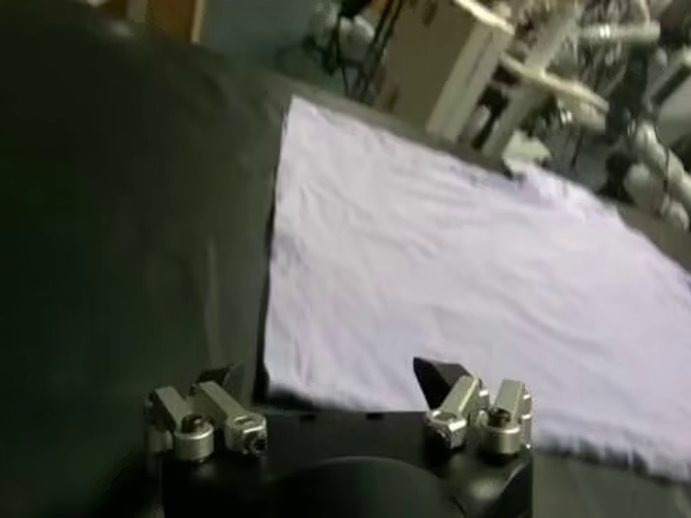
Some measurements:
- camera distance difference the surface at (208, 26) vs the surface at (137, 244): 2.852 m.
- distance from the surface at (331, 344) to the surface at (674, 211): 2.309 m.
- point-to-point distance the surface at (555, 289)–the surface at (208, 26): 3.352 m.
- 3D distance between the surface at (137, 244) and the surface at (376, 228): 0.208 m.
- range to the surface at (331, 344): 0.294 m.
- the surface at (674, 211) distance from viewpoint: 2.088 m.
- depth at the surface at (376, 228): 0.420 m.
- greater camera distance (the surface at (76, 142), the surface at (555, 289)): The surface at (555, 289).
